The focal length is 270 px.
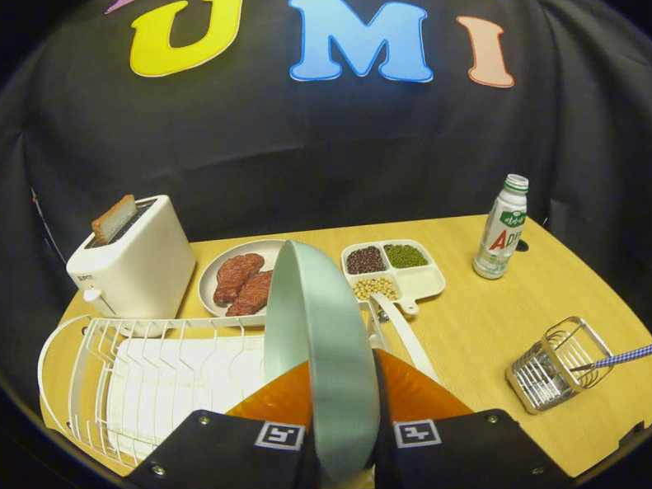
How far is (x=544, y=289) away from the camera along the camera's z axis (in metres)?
0.362

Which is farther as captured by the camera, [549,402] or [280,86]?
[280,86]

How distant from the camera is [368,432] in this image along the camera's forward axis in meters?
0.067

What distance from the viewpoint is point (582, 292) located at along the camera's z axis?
1.073 feet

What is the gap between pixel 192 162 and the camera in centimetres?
53.5

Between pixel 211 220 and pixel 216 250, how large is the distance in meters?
0.138

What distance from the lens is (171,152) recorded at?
1.671 ft

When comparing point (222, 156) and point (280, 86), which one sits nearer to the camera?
point (280, 86)

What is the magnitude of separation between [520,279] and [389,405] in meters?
0.463

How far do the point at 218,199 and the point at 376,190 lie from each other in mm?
390

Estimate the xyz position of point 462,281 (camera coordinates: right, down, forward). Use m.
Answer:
(0.233, 0.073, 0.416)

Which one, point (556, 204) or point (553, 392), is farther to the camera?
point (556, 204)

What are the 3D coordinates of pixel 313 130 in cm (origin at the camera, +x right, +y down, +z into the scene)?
(-3.3, -29.2, 55.6)

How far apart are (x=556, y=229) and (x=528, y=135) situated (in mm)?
387

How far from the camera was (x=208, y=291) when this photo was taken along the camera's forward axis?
1.299 feet

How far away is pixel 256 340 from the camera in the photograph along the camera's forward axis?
0.315 meters

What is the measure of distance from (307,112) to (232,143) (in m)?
0.182

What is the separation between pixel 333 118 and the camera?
1.793 feet

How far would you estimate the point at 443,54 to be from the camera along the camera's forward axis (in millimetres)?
471

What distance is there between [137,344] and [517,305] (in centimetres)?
58.3

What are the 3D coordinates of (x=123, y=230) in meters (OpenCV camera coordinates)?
(-0.296, -0.024, 0.309)

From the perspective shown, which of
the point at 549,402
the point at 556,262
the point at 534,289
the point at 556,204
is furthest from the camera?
the point at 556,204

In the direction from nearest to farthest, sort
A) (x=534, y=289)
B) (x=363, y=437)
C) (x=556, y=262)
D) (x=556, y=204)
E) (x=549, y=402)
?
(x=363, y=437) < (x=549, y=402) < (x=534, y=289) < (x=556, y=262) < (x=556, y=204)
